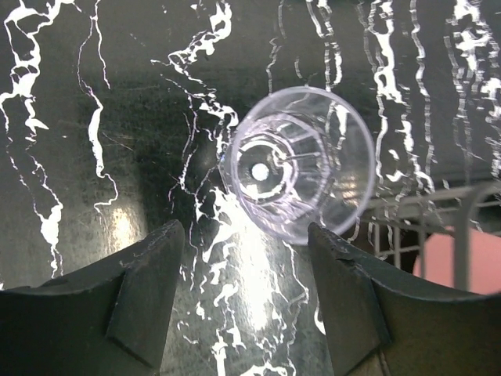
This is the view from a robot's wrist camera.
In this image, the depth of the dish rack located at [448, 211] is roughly 304 millimetres.
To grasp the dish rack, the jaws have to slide right.
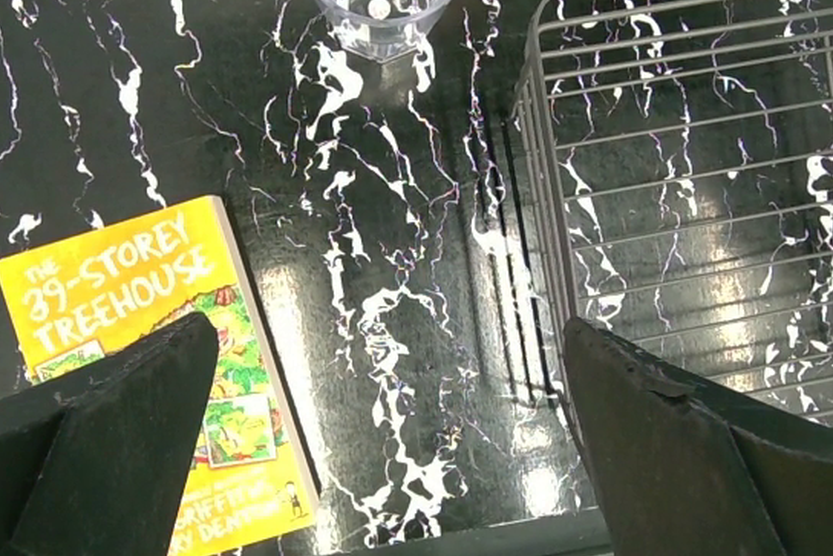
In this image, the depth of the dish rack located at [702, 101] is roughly 375 millimetres.
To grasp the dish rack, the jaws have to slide right.
